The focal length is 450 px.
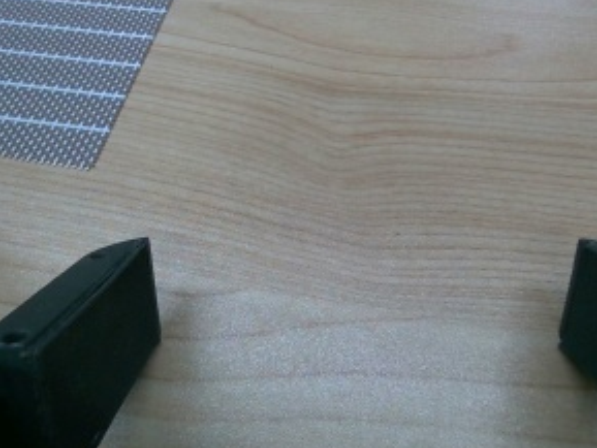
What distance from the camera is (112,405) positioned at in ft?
0.237

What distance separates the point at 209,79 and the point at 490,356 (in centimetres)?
10.7

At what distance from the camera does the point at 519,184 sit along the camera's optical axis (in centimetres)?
11.5

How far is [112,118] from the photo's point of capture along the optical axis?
0.427ft

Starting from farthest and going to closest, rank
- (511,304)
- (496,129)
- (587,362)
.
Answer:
(496,129) > (511,304) > (587,362)

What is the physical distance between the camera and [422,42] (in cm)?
14.1

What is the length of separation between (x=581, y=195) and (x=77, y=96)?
143mm

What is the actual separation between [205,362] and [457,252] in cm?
6.3

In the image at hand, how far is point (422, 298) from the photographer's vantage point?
102 millimetres

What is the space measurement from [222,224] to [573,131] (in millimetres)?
100

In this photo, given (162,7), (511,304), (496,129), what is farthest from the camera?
(162,7)

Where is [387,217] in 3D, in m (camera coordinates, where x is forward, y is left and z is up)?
(0.112, -0.022, 0.002)

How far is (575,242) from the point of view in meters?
0.107

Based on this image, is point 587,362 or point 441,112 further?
point 441,112

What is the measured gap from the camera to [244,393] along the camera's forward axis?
9.4cm

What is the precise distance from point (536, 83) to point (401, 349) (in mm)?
91

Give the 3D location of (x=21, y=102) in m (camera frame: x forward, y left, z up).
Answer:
(0.134, 0.081, 0.036)

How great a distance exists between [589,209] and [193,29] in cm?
12.8

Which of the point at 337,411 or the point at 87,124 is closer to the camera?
the point at 337,411

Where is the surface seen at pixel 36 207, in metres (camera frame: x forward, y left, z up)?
(0.118, 0.067, 0.004)

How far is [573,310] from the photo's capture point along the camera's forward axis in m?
0.079

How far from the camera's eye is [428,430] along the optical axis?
0.089m
